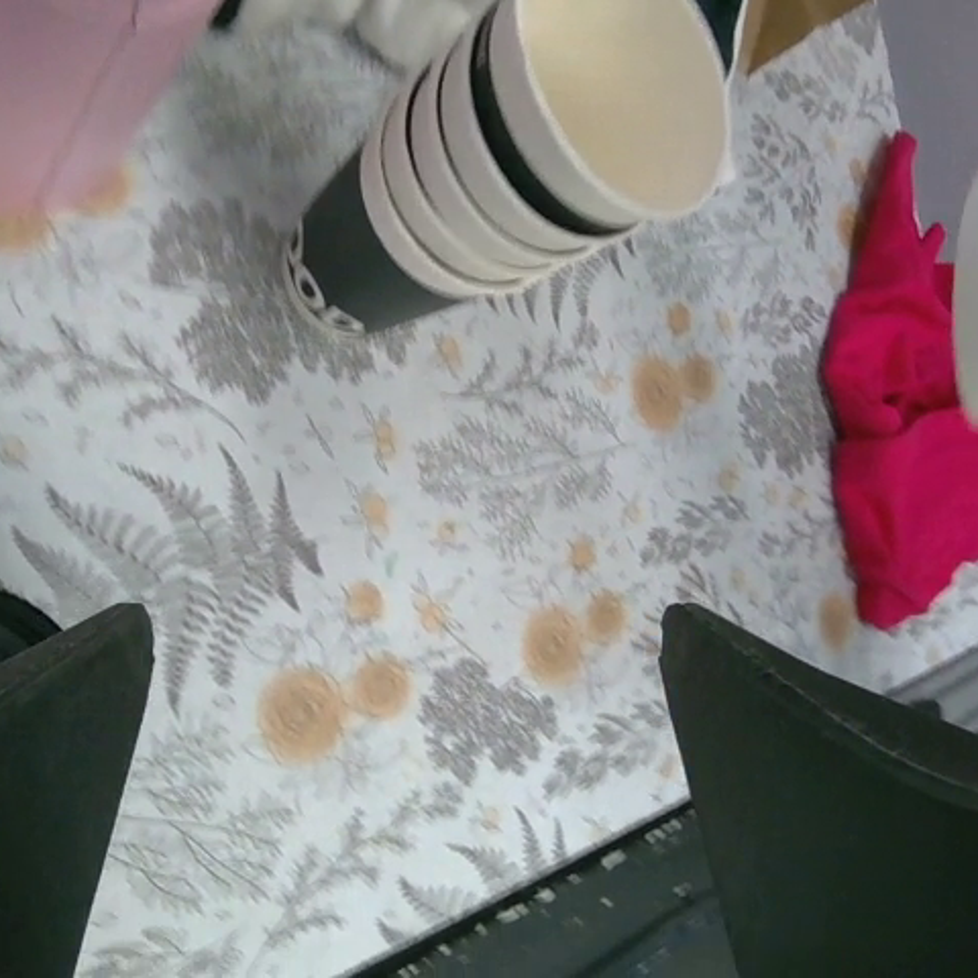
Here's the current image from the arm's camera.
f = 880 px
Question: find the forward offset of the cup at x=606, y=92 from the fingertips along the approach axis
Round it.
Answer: 0.19 metres.

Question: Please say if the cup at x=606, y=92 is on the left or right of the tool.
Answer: Right.

